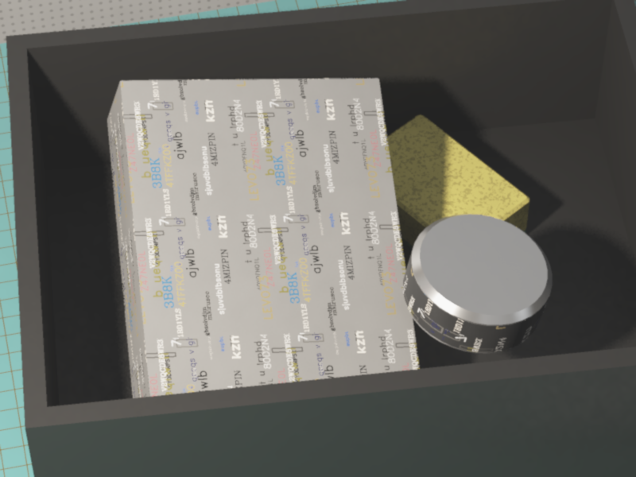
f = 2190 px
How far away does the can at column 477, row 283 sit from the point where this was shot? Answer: 1.28 m.
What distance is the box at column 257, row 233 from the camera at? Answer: 1.30 m.
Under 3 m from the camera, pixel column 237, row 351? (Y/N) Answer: Y.
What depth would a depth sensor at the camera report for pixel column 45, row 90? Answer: 1.41 m.
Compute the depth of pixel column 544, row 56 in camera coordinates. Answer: 1.44 m.
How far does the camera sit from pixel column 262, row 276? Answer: 1.29 m.
